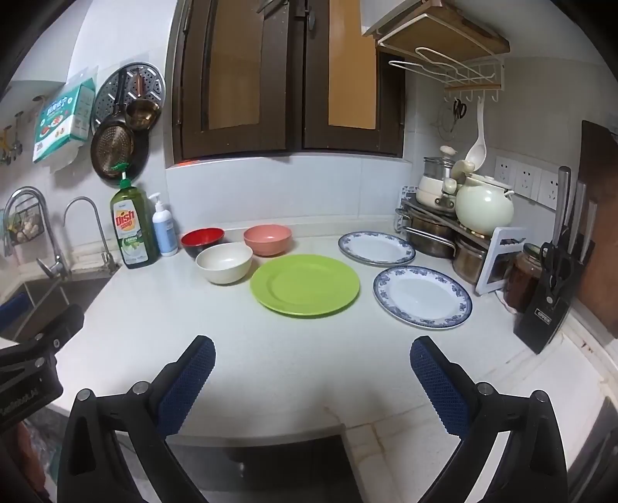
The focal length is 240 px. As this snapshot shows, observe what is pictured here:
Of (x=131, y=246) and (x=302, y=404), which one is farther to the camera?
(x=131, y=246)

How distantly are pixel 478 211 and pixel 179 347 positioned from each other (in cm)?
62.0

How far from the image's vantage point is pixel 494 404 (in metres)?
0.05

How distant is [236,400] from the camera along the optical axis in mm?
254

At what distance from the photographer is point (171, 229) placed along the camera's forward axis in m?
0.58

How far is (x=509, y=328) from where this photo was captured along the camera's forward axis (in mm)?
345

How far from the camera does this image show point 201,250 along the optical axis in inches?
20.55

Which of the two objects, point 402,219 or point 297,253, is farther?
point 402,219

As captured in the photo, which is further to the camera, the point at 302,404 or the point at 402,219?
the point at 402,219

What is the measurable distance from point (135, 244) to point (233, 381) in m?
0.48

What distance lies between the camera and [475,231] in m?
0.44

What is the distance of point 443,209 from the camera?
0.55 metres

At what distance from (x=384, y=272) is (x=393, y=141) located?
0.48 meters

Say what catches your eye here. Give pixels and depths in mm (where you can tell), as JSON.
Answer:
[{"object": "green plate", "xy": [304, 285], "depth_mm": 478}, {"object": "black knife block", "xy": [548, 293]}, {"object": "red bowl", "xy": [203, 240]}, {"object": "cream bowl", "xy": [224, 262]}, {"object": "pink bowl", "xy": [267, 239]}]

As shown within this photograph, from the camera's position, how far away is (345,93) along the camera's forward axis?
1.972 feet

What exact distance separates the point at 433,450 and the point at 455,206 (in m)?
0.51

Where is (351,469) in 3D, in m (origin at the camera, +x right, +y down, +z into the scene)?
(0.042, 0.217, 0.183)

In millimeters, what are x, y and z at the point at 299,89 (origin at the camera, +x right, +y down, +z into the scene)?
(-36, -518, 563)
